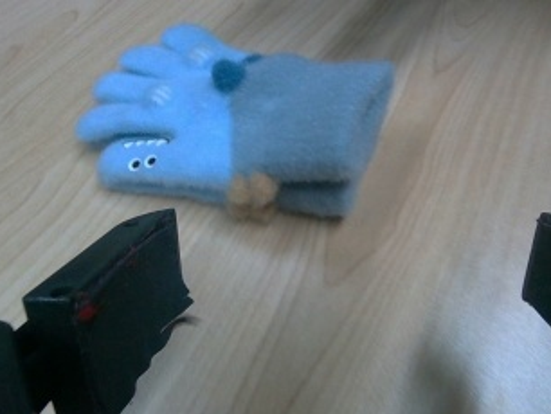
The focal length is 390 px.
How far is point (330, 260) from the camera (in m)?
0.139
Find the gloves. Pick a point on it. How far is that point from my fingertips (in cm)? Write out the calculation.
Where the fingertips would meet: at (350, 242), depth ≈ 11.4 cm
Gloves: at (236, 126), depth ≈ 14.5 cm
Ahead = object depth - fingertip depth = 14.5 - 11.4 = 3.1 cm
Right of the fingertips ≈ -3.9 cm
Down from the fingertips ≈ -4.1 cm
Total distance = √(ahead² + right² + down²) = √(3.1² + (-3.9)² + (-4.1)²) = 6.5 cm
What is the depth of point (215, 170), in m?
0.140
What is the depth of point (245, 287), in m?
0.134
